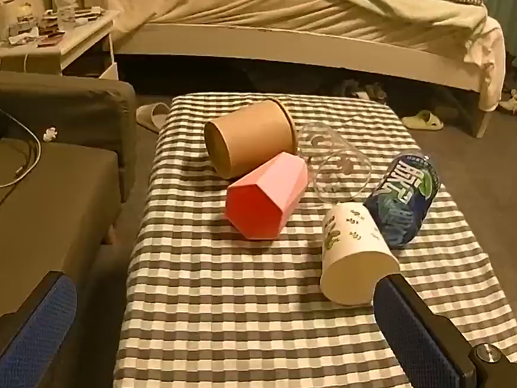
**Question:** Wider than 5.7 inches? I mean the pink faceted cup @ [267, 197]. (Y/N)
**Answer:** N

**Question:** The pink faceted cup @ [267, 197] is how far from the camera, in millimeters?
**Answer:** 338 millimeters

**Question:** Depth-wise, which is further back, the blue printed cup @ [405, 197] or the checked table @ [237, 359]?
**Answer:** The blue printed cup

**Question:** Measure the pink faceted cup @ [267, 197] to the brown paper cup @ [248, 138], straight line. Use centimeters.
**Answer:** 9.6 centimeters

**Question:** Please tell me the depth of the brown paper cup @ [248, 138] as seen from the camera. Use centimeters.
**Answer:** 41.0 centimeters

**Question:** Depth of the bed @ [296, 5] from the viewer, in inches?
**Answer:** 52.5 inches

